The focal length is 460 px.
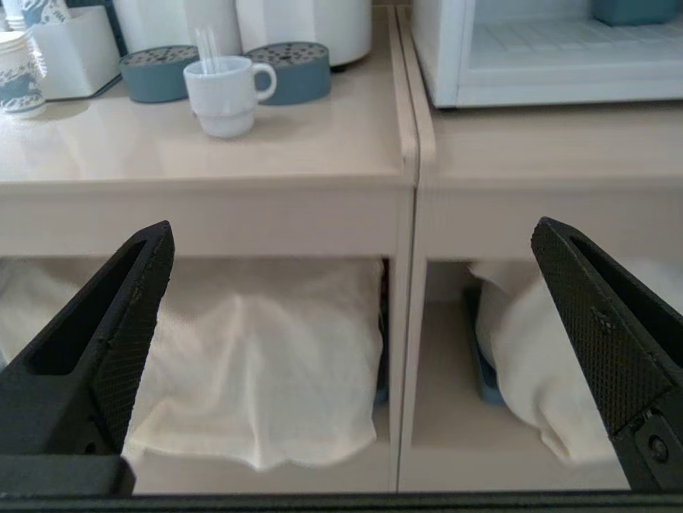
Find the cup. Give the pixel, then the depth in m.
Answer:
[228,95], 0.491 m

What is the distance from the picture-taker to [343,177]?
448mm

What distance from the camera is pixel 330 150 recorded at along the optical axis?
0.489 m

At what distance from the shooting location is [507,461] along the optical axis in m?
0.753

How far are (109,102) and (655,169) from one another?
680 millimetres

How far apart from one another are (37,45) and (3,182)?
275mm

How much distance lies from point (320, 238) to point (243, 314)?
28.3 cm

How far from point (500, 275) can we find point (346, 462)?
40.2cm

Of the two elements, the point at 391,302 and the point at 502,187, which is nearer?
the point at 502,187

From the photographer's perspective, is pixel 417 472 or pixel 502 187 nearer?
pixel 502 187

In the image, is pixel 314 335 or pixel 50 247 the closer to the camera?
pixel 50 247

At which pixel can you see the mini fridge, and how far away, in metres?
[440, 57], 0.493 metres

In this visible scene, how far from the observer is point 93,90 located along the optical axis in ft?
2.218

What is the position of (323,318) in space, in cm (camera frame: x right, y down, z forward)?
(-2.9, 9.8, 74.1)

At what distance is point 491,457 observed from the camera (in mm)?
748

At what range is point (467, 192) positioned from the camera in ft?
1.485

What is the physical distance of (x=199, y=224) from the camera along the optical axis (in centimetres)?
49.5

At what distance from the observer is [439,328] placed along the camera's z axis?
92.4 cm

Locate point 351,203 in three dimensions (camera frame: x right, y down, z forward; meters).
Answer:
(0.010, -0.054, 0.470)
